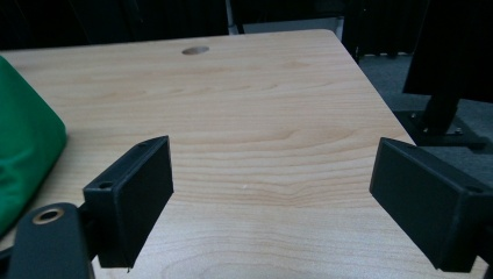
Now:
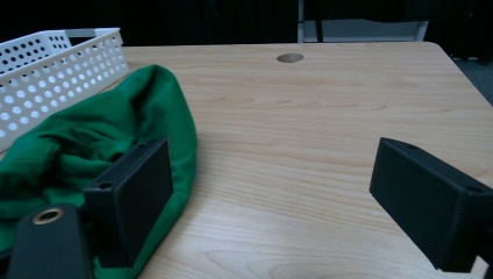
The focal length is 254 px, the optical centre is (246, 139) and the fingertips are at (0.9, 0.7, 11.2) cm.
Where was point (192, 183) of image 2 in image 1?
[40, 184]
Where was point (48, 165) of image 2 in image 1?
out of view
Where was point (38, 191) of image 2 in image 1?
out of view
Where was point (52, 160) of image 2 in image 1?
out of view
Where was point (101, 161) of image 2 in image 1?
out of view
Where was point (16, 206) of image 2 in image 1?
out of view
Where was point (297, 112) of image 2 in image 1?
[188, 99]
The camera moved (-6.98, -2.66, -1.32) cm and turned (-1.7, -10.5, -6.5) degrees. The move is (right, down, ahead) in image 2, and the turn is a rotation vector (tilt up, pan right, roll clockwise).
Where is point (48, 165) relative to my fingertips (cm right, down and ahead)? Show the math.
Match in image 1: out of view, so can't triangulate
Estimated depth ≈ 15.9 cm
Right of the camera = (x − centre x) × depth / focal length = (48 − 246) × 15.9 / 254 = -12.4 cm
Down from the camera = (y − centre y) × depth / focal length = (165 − 139) × 15.9 / 254 = 1.6 cm
Offset = (right, down, depth) − fingertips = (-12.4, 1.6, 15.9) − (0.9, 0.7, 11.2) = (-13.3, 0.9, 4.7) cm
Would the fingertips close on that exact spot? no
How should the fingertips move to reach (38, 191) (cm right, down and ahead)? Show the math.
Match in image 1: out of view, so can't triangulate
Estimated depth ≈ 16.2 cm
Right of the camera ≈ -13.4 cm
Down from the camera ≈ 3.4 cm
Offset = (right, down, depth) − fingertips = (-13.4, 3.4, 16.2) − (0.9, 0.7, 11.2) = (-14.3, 2.7, 5.0) cm
Would the fingertips close on that exact spot? no
